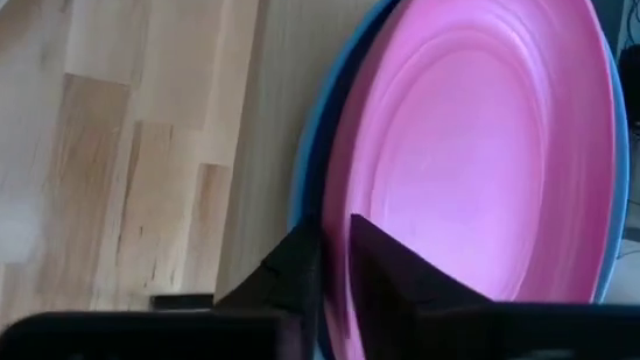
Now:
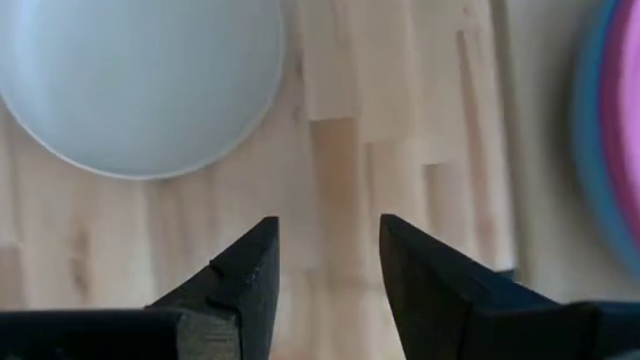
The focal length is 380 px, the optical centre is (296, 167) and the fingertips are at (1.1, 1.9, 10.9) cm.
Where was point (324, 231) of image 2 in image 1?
[52, 215]
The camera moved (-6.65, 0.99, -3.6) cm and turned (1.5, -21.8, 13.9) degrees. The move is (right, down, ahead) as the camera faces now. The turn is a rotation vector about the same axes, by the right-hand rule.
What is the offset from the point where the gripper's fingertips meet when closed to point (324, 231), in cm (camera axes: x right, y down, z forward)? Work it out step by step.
Same point in image 1: (52, 215)
Lens distortion: small
Corrected for the turn = (52, 215) rotated by (-1.5, 21.8, -13.9) degrees = (237, 251)
Parallax in x = 237 - 324 = -87 px
Pixels from centre = 237 - 296 = -59 px
Depth = (focal length × move right - pixels from centre × move ahead) / parallax = (380 × (-6.65) - (-59) × (-3.6)) / (-87) = (-2527 - 212.4) / (-87) = -2739.4 / (-87) = 31.5 cm
Right of the camera = (x - centre x) × depth / focal length = (324 - 296) × 31.5 / 380 = 2.3 cm
Down from the camera = (y - centre y) × depth / focal length = (231 - 167) × 31.5 / 380 = 5.3 cm
From the fingertips = (right, down, depth) - fingertips = (2.3, 5.3, 31.5) - (1.1, 1.9, 10.9) = (1.2, 3.4, 20.6) cm
If I closed now, would that point be between the fingertips? no
